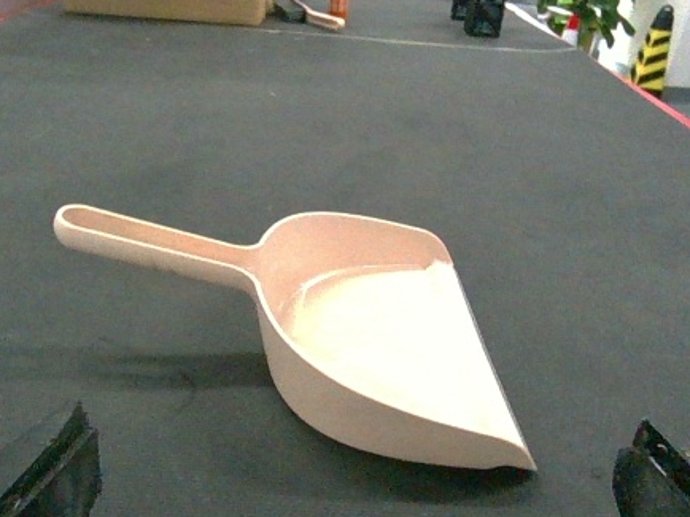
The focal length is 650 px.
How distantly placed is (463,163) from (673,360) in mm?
401

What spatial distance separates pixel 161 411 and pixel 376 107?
712 mm

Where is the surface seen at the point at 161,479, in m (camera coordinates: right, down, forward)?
(-0.100, 0.120, 0.338)

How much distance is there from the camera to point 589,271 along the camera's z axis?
58.6 centimetres

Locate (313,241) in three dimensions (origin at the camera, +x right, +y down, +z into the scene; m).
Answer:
(-0.025, -0.014, 0.501)

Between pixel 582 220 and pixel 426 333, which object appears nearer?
pixel 426 333

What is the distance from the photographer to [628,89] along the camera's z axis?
3.879 ft

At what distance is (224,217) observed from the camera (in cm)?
62.0

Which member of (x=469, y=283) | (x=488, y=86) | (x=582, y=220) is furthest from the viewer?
(x=488, y=86)

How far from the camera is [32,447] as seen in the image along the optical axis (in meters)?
0.084

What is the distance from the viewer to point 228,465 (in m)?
0.351

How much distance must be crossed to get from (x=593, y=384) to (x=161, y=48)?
1.067m

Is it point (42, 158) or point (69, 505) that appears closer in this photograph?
point (69, 505)

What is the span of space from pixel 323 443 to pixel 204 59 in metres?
0.956

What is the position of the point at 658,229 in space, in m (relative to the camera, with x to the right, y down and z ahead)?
(0.330, -0.030, 0.684)

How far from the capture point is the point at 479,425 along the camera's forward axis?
386 millimetres

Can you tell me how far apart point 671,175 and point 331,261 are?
0.541m

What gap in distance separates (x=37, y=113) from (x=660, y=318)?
31.00 inches

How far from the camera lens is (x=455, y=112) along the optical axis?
3.283 ft

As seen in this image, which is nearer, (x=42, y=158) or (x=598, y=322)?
(x=598, y=322)

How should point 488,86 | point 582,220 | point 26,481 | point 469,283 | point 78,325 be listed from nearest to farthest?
point 26,481, point 78,325, point 469,283, point 582,220, point 488,86

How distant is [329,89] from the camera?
1.055m

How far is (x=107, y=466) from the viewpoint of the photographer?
0.339 m
